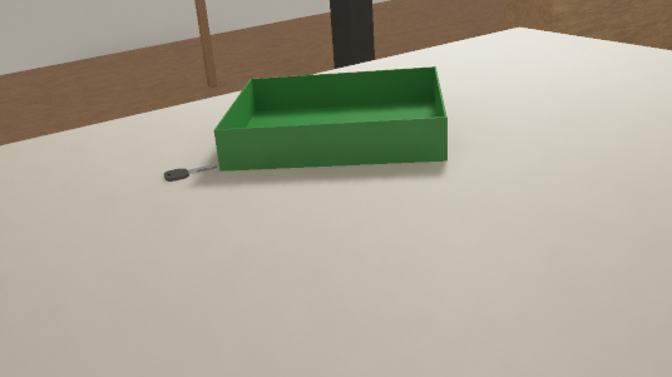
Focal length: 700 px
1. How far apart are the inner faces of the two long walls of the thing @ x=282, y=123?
about 0.190 metres
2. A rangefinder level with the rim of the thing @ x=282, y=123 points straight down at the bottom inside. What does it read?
about 0.041 metres
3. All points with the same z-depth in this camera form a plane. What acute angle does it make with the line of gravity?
about 23°
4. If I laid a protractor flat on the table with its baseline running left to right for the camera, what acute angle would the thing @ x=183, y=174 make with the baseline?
about 23°
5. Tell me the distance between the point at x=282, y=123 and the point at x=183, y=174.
about 0.170 metres
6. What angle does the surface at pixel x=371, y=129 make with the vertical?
about 0°
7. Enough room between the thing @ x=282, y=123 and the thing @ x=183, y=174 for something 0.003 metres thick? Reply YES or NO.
YES
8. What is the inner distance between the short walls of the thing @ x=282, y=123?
about 0.216 metres
